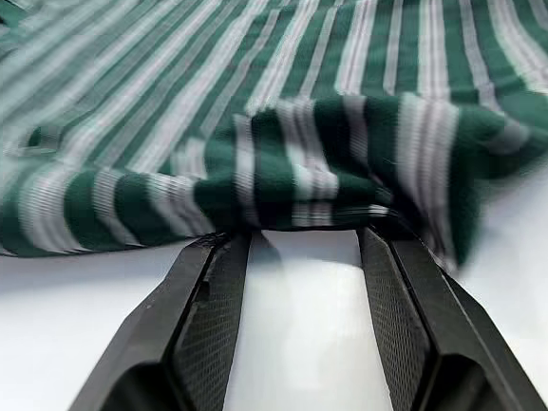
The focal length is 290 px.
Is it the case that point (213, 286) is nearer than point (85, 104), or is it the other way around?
point (213, 286)

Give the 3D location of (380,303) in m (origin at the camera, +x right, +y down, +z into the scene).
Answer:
(0.028, 0.026, 0.073)

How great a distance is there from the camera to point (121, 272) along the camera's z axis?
0.10 meters

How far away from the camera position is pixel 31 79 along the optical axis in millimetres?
182

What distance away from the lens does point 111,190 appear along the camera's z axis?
3.57 inches

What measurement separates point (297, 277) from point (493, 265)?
0.06m

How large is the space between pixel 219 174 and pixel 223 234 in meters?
0.02

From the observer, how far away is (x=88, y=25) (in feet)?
0.75

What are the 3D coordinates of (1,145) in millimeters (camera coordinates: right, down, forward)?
(-129, -28, 142)

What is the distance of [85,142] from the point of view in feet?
0.46

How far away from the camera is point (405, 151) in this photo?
0.247ft

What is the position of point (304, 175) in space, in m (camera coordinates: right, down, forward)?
(0.009, -0.009, 0.087)

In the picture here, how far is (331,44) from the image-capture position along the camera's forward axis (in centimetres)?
16.0

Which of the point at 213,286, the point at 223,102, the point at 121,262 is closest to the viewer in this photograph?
the point at 213,286

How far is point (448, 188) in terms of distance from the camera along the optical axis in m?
0.07

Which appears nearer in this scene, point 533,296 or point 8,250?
point 533,296

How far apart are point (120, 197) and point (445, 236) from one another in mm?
98

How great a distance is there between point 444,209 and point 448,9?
0.457 ft

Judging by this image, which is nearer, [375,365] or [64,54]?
[375,365]

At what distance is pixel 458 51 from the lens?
0.13 m

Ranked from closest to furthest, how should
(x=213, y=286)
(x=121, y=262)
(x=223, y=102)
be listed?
(x=213, y=286)
(x=121, y=262)
(x=223, y=102)
